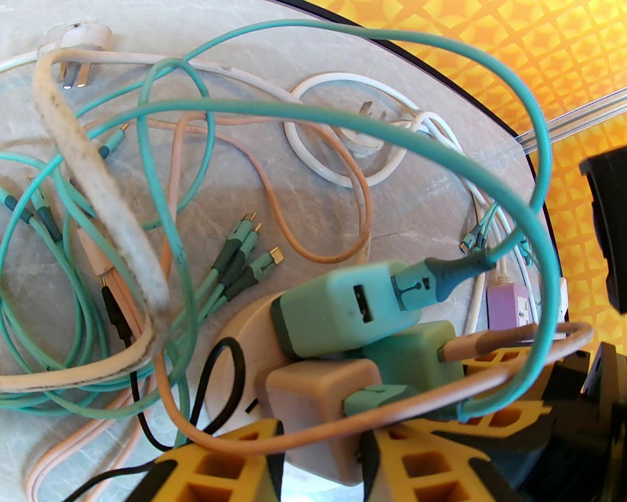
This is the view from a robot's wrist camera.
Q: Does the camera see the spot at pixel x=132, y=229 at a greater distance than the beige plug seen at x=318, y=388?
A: Nope.
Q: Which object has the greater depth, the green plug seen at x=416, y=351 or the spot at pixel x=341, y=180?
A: Farther: the spot at pixel x=341, y=180
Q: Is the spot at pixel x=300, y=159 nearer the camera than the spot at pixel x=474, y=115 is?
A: Yep.
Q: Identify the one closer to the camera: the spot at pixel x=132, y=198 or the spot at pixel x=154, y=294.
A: Going with the spot at pixel x=154, y=294.
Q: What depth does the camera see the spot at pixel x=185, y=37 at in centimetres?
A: The depth is 17.3 centimetres.
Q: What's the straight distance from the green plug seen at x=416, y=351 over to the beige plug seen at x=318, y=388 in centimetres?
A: About 4.6 centimetres, straight-line.
